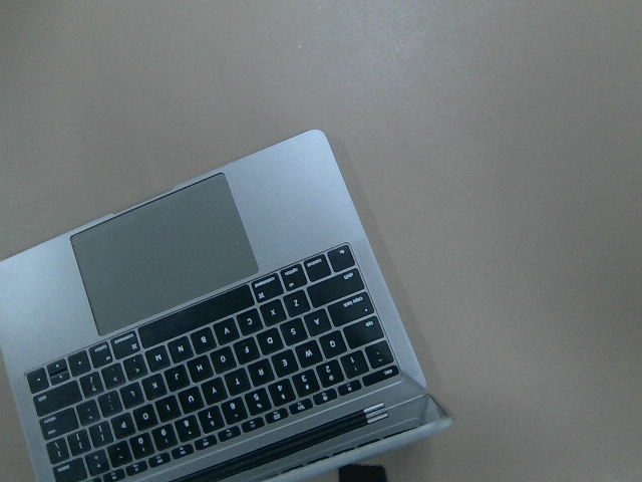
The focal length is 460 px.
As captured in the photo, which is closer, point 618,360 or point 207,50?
point 618,360

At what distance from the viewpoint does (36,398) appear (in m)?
0.36

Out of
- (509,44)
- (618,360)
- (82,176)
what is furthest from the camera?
(82,176)

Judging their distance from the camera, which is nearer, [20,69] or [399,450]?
[399,450]

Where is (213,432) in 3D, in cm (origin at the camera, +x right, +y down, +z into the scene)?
(-8.0, 14.2, 34.2)

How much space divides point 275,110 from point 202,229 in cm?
11.1

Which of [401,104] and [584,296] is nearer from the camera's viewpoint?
[584,296]

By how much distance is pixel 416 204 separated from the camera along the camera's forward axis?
351 mm

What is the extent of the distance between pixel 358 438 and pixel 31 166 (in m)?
0.35

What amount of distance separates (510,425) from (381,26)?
316 millimetres

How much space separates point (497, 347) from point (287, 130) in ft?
0.75

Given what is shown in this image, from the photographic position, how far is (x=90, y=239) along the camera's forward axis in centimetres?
37.1

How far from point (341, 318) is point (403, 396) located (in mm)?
69

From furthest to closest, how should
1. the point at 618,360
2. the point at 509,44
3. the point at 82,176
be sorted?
the point at 82,176
the point at 509,44
the point at 618,360

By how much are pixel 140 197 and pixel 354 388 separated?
227 mm

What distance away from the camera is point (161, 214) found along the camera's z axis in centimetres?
36.6

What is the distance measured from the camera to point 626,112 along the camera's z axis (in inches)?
13.42

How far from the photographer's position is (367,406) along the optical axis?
1.084 ft

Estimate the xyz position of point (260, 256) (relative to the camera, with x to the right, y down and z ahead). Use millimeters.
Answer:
(-47, 13, 352)

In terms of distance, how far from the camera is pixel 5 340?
37.1 centimetres

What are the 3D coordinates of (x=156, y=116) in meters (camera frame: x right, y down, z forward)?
(-0.137, -0.102, 0.386)

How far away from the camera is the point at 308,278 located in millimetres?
346

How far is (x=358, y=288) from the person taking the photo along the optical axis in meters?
0.34
